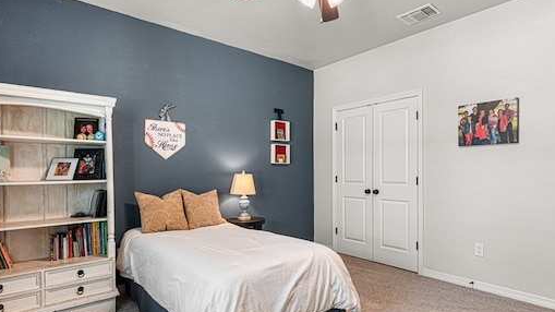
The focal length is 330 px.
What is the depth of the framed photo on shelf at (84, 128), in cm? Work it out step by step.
Endpoints: (73, 128), (99, 128)
Real size ≈ 21.2 cm
Size in the image = 99 - 73 = 26 px
Distance = focal length · real size / size in the image = 330 · 21.2 / 26 = 269.1 cm
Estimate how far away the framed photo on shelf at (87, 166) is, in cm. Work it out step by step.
Endpoints: (73, 157), (104, 157)
Real size ≈ 26.3 cm
Size in the image = 104 - 73 = 31 px
Distance = focal length · real size / size in the image = 330 · 26.3 / 31 = 280.0 cm
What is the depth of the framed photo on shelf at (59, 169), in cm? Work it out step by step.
Endpoints: (47, 169), (76, 169)
Real size ≈ 23.9 cm
Size in the image = 76 - 47 = 29 px
Distance = focal length · real size / size in the image = 330 · 23.9 / 29 = 272.0 cm
